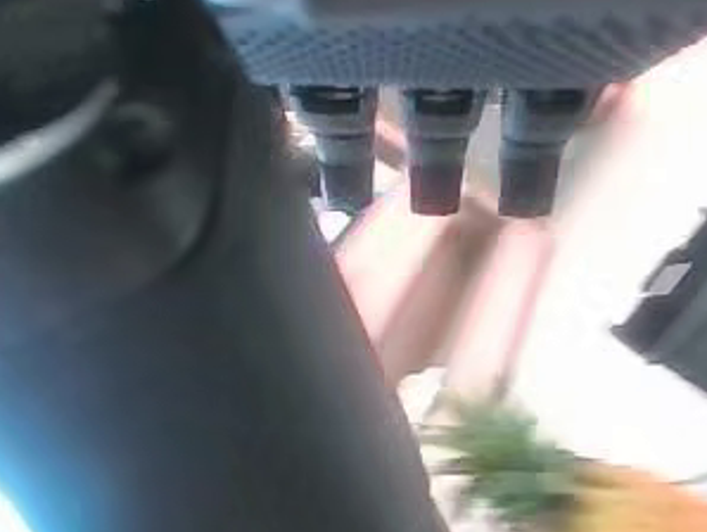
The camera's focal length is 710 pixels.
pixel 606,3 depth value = 5.9 centimetres
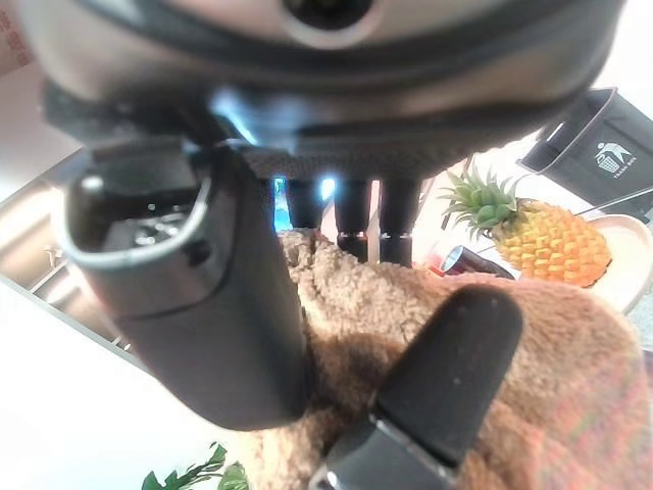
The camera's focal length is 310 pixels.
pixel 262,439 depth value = 8.4 centimetres
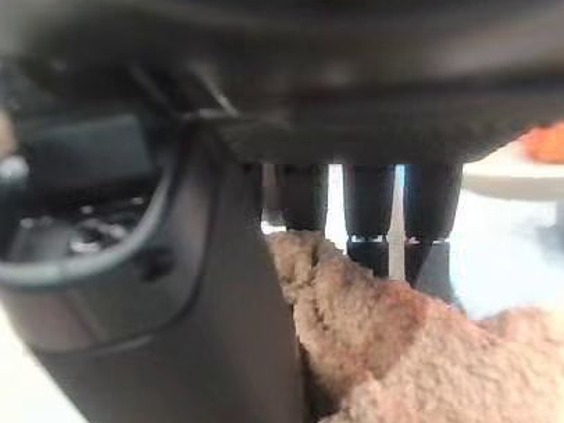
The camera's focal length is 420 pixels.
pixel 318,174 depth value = 12.2 centimetres
